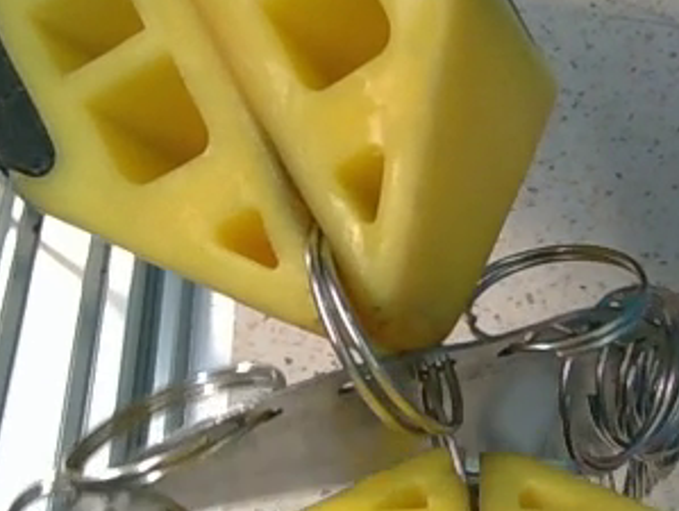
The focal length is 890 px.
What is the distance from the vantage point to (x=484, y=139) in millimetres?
84

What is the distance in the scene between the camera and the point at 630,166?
343mm

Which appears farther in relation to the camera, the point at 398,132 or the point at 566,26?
the point at 566,26

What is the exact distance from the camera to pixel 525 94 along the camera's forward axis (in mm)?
88

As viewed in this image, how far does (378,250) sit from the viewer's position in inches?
3.16

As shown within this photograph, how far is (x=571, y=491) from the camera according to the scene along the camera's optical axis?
0.264ft

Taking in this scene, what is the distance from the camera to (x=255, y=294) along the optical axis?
3.37 inches

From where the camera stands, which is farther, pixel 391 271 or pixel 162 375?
pixel 162 375

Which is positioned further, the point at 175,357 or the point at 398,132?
the point at 175,357

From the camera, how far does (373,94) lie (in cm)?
8.0

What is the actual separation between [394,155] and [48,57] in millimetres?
37

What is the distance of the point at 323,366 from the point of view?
32.2 cm

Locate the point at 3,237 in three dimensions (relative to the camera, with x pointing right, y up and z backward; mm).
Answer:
(-130, 8, -371)

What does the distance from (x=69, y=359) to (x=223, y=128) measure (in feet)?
0.898

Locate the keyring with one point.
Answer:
[332, 323]

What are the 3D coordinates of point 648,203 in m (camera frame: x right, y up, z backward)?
(0.120, 0.020, -0.334)

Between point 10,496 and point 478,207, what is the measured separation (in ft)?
0.901

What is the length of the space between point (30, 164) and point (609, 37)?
0.335 m
